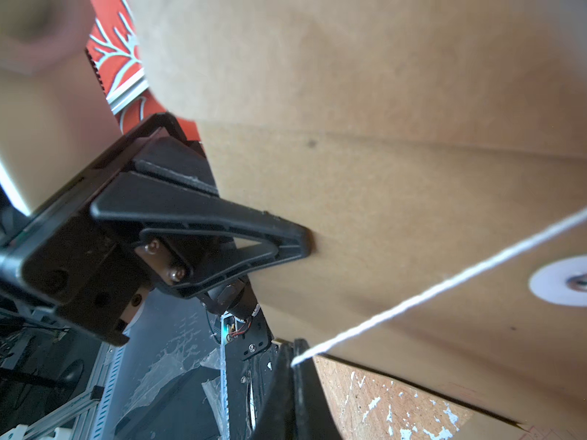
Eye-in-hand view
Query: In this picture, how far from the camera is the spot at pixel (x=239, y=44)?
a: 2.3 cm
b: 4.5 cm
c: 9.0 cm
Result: b: 4.5 cm
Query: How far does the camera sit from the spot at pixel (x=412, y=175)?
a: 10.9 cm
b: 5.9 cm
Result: b: 5.9 cm
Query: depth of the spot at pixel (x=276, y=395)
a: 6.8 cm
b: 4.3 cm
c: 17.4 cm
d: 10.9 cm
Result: a: 6.8 cm
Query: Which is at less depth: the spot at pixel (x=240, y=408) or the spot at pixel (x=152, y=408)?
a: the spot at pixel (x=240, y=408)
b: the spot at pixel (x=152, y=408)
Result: a: the spot at pixel (x=240, y=408)
